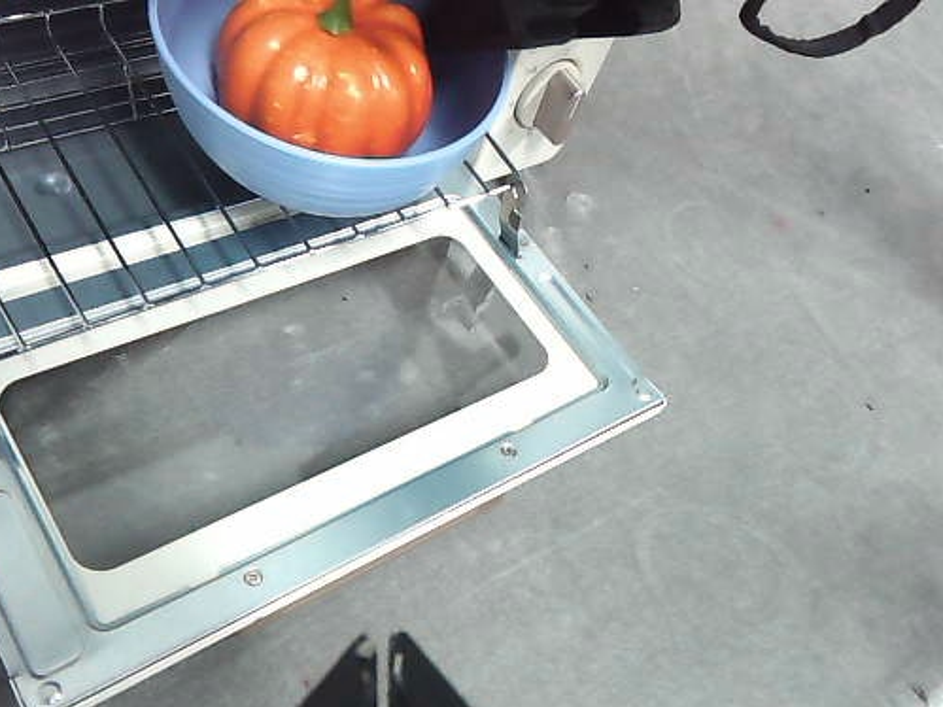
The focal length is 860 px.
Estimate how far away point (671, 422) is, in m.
0.444
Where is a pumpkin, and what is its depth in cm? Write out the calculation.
Position in the image: (325, 74)
Endpoints: (216, 78), (431, 78)
Apparent size = 431 - 216 = 215 px
Actual size ~ 7.8 cm
Distance = focal length * actual size / apparent size = 860 * 7.8 / 215 = 31.2 cm
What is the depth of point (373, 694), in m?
0.100
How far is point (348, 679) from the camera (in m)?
0.102
